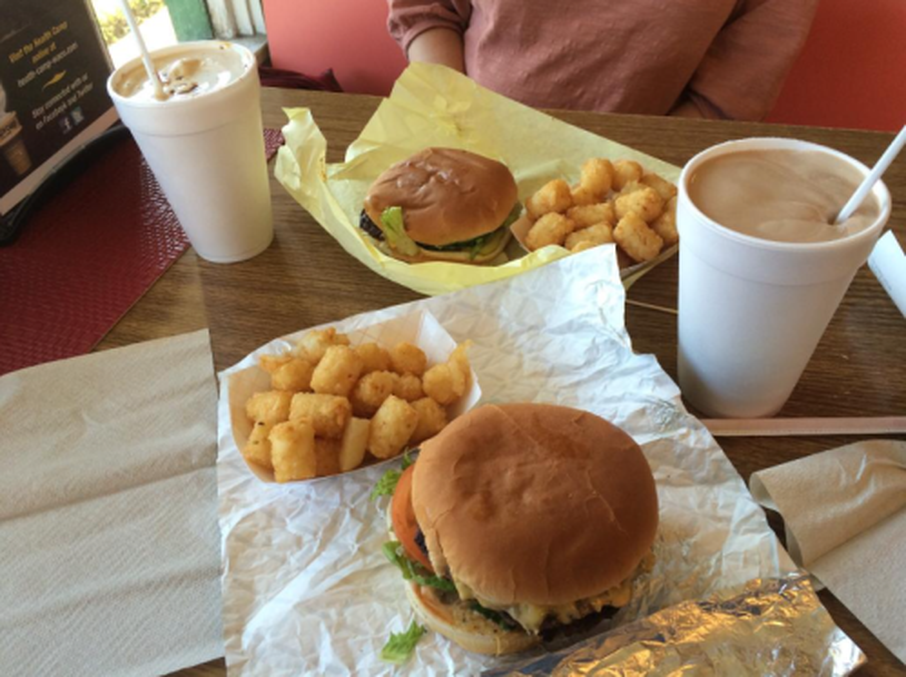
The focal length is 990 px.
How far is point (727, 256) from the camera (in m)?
0.45
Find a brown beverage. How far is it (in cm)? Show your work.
Position in the image: (781, 195)
Edge pixels: (689, 184), (877, 206)
Size in pixels = √((877 − 689)² + (206 − 184)²) = 189 px
True size ≈ 8.9 cm
Distance from the camera = focal length × true size ÷ size in pixels = 990 × 8.9 ÷ 189 = 46.6 cm
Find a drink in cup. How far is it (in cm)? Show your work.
Position in the image: (765, 265)
Edge pixels: (721, 414), (801, 142)
Size in pixels = √((801 − 721)² + (414 − 142)²) = 284 px
True size ≈ 13.3 cm
Distance from the camera = focal length × true size ÷ size in pixels = 990 × 13.3 ÷ 284 = 46.4 cm
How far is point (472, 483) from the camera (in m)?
0.44
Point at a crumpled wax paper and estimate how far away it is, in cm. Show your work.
Position in the image: (442, 126)
Edge pixels: (275, 173), (678, 169)
Size in pixels = √((678 − 275)² + (173 − 169)²) = 403 px
True size ≈ 30.0 cm
Distance from the camera = focal length × true size ÷ size in pixels = 990 × 30.0 ÷ 403 = 73.7 cm
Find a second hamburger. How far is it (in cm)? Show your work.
Position in the image: (442, 207)
Edge pixels: (362, 213), (518, 204)
Size in pixels = √((518 − 362)² + (213 − 204)²) = 156 px
True size ≈ 10.4 cm
Distance from the camera = focal length × true size ÷ size in pixels = 990 × 10.4 ÷ 156 = 66.0 cm
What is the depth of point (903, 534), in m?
0.46
